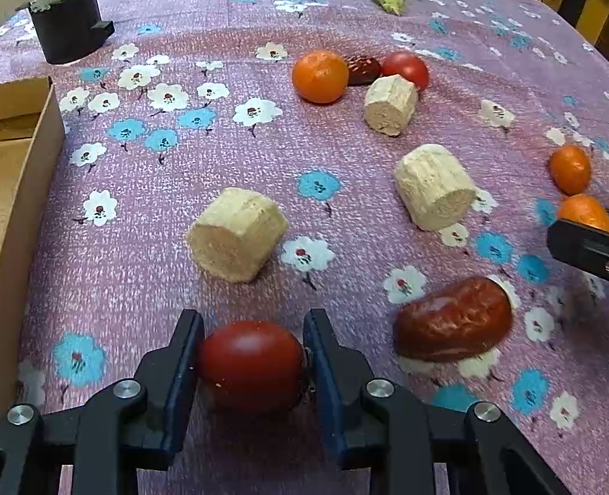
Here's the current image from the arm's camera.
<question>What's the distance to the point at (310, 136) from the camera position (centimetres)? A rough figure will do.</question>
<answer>About 19 centimetres.</answer>
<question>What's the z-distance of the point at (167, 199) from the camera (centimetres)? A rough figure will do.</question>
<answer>It's roughly 16 centimetres from the lens.</answer>
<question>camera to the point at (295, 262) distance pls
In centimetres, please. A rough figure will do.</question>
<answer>The camera is 15 centimetres from the point at (295, 262).</answer>
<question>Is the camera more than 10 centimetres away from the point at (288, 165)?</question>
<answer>yep</answer>
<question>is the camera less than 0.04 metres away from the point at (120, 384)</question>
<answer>nope</answer>
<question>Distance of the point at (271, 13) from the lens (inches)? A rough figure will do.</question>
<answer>Roughly 10 inches.</answer>
